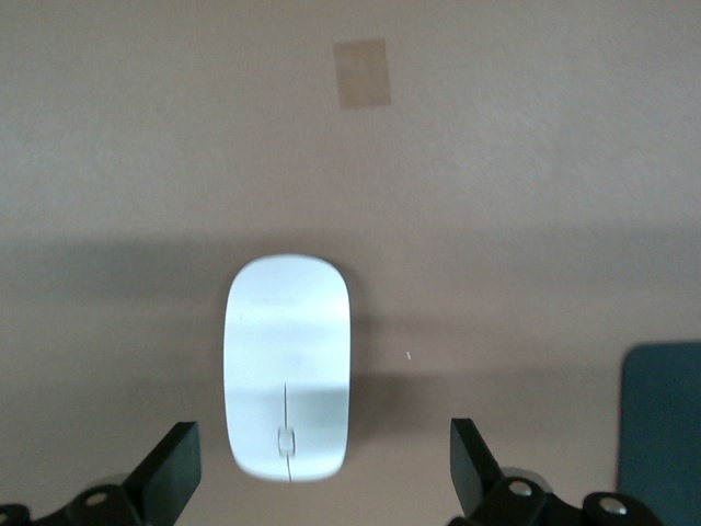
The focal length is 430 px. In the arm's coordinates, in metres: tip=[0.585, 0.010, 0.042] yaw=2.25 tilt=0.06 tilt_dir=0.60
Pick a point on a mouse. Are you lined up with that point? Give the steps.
Mouse: at (286, 368)
Spot straight below the gripper: (331, 392)
Gap right in the picture ~ -0.021 m
Gap up in the picture ~ 0.012 m
Picture right, in the arm's axes = (cos(yaw), sin(yaw)) = (cos(2.25), sin(2.25)) = (-0.628, 0.778)
Picture up, in the arm's axes = (-sin(yaw), cos(yaw)) = (-0.778, -0.628)
Move = gap right * picture right + gap up * picture up = -0.021 * (-0.628, 0.778) + 0.012 * (-0.778, -0.628) = (0.004, -0.024) m
New position = tip + move = (0.585, 0.010) + (0.004, -0.024) = (0.589, -0.014) m
Length of the move = sqrt(0.004**2 + (-0.024)**2) = 0.024 m
Lined up (within 0.02 m)? 0.024 >= 0.02, so no
